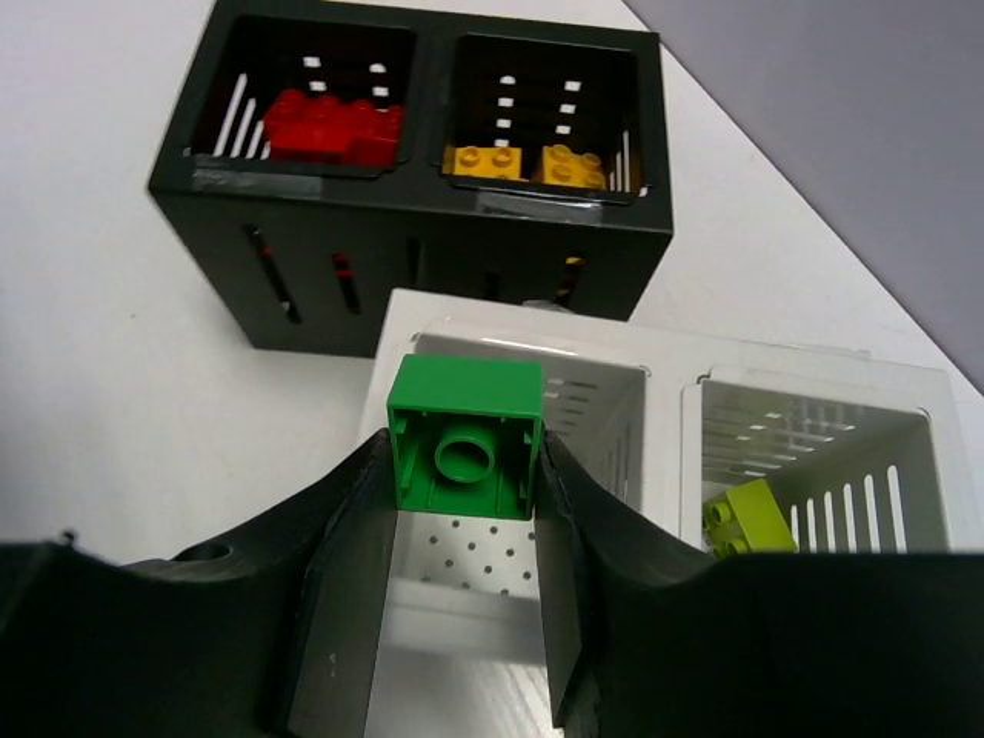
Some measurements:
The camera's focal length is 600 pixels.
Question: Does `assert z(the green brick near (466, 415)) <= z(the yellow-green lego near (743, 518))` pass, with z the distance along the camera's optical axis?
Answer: yes

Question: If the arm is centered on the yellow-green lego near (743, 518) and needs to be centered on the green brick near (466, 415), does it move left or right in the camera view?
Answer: left

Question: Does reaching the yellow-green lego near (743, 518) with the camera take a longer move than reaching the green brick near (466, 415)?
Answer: yes

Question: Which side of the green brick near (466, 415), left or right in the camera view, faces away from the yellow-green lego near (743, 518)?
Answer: left

